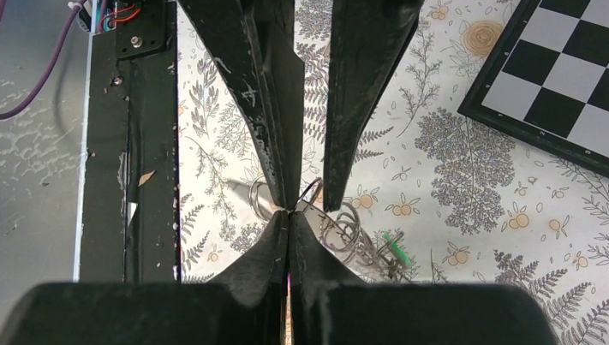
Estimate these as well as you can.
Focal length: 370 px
1. Camera-to-point at (x=492, y=252) range?
[A] 12.6 inches [B] 19.7 inches [C] 30.8 inches
A
2. distance from camera to the point at (x=602, y=62)?
[A] 5.9 inches [B] 12.5 inches [C] 26.4 inches
B
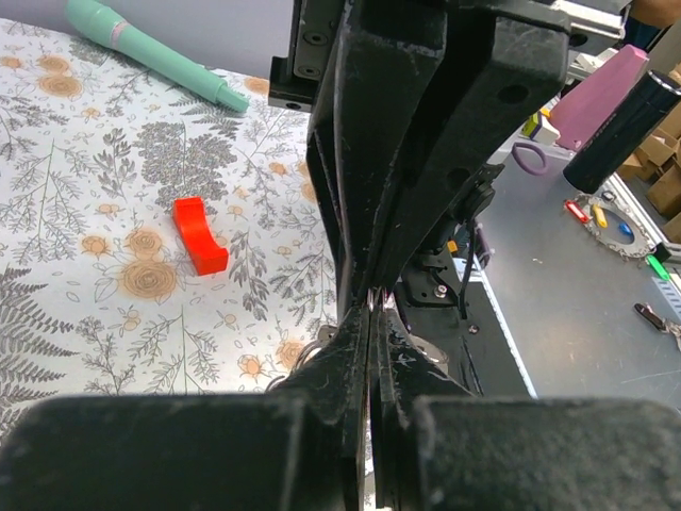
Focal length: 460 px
3. Camera-to-point at (x=158, y=232) range?
[A] 17.5 inches [B] 31.8 inches
A
4. distance from camera to the point at (x=275, y=186)?
[A] 21.1 inches [B] 13.7 inches
A
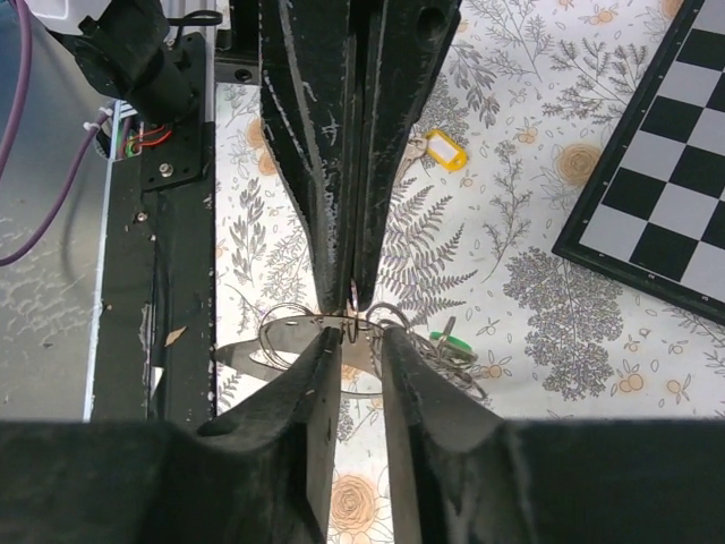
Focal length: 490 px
5. Camera-to-point at (x=504, y=54) range?
[A] 11.8 inches [B] 7.6 inches [C] 28.0 inches [D] 18.2 inches
D
6. distance from camera to the point at (x=503, y=190)?
[A] 16.3 inches [B] 10.5 inches [C] 25.3 inches [D] 39.2 inches
A
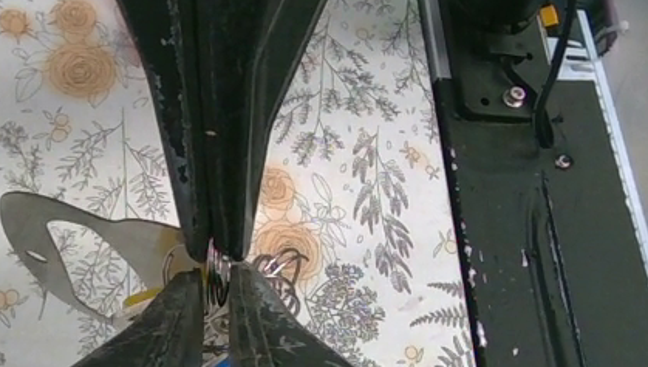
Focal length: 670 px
7. Camera-to-point at (x=616, y=10) range?
[A] 21.3 inches [B] 4.6 inches [C] 2.2 inches [D] 9.9 inches
A
8. distance from camera to the point at (x=31, y=356)?
[A] 27.1 inches [B] 6.1 inches [C] 12.9 inches [D] 56.8 inches
C
